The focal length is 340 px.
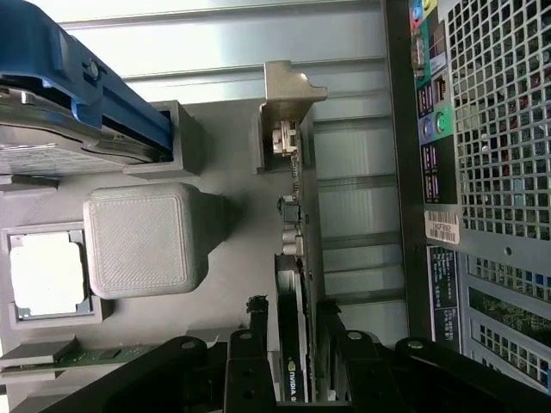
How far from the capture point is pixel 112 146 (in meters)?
0.138

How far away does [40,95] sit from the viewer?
0.083 meters

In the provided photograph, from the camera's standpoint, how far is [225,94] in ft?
0.747

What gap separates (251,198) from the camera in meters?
0.225

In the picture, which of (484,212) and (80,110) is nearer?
(80,110)

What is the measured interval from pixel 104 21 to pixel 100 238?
0.684 feet

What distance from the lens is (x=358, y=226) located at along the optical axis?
23.1 cm

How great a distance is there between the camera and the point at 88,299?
0.690 feet

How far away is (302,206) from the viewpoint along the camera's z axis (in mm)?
153

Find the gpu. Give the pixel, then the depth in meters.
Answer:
(297, 249), 0.152 meters

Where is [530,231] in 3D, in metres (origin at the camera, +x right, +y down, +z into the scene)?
(0.101, 0.008, 0.132)

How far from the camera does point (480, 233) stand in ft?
0.529

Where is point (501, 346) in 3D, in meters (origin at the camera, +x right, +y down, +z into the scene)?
(0.123, 0.074, 0.182)

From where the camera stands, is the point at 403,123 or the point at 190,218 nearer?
the point at 190,218

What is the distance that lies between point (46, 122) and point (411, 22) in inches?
8.25

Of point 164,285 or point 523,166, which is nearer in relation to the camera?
point 164,285

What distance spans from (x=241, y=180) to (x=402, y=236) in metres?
0.111

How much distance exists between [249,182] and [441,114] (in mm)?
121
